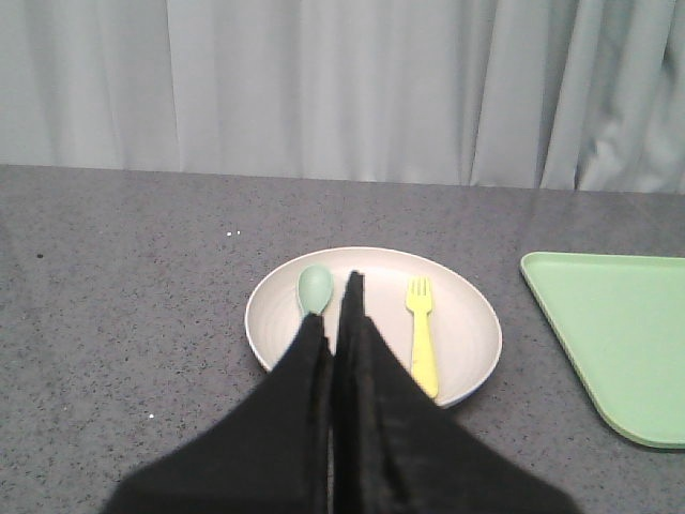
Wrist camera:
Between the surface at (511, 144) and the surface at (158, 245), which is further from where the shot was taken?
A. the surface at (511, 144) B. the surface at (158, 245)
A.
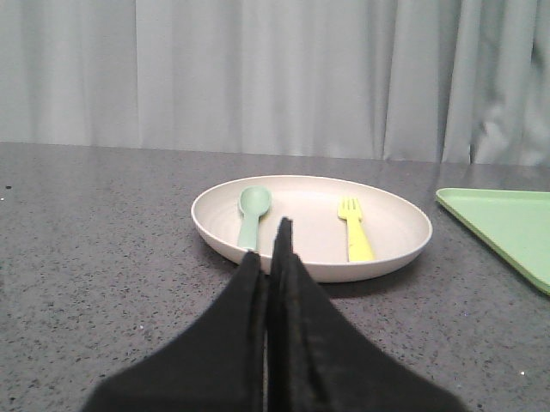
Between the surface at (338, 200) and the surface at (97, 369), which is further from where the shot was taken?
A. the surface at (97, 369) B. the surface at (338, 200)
B.
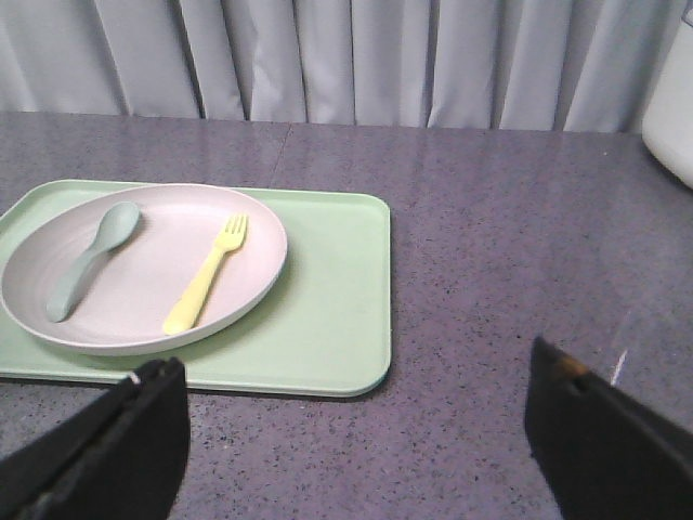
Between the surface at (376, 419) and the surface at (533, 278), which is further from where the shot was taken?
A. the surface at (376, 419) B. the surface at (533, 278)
B.
